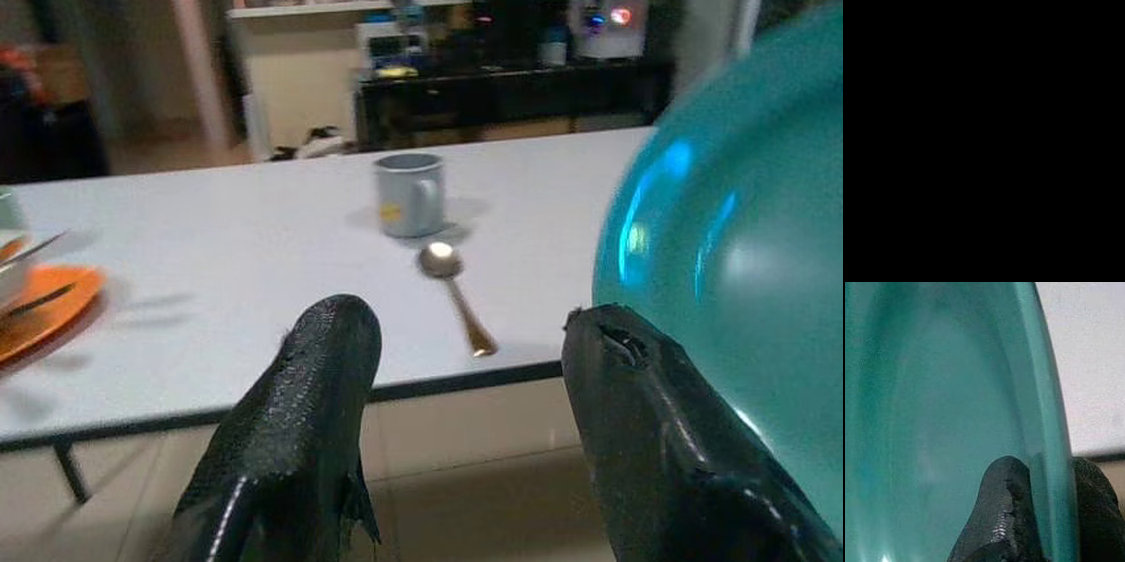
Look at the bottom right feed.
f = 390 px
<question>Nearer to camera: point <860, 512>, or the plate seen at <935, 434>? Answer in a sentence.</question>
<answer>The plate seen at <935, 434> is the nearer one.</answer>
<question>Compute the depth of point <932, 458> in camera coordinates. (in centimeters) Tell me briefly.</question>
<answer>Looks like 15.9 centimetres.</answer>
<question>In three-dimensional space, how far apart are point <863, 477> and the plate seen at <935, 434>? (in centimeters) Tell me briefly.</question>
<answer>Somewhere around 7.3 centimetres.</answer>
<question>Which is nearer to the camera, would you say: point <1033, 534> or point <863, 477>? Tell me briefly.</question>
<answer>point <1033, 534></answer>
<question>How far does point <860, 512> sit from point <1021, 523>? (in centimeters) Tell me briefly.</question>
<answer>Roughly 16.1 centimetres.</answer>
